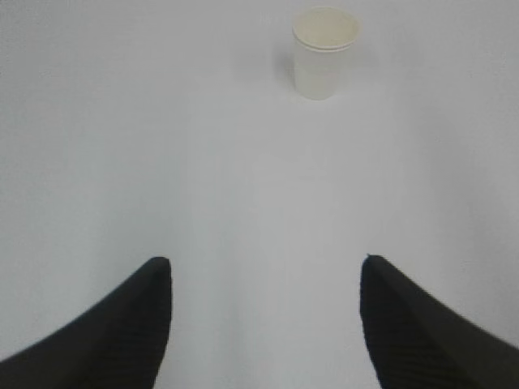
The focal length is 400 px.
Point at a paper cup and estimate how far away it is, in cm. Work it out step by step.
Position in the image: (325, 32)
Endpoints: (294, 42), (342, 61)
Span in the image = sqrt((342 - 294)**2 + (61 - 42)**2) = 52 px
True span ~ 5.7 cm
Distance = focal length * true span / span in the image = 400 * 5.7 / 52 = 43.8 cm
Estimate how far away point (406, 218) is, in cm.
41.0
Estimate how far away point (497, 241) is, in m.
0.40
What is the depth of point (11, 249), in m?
0.39
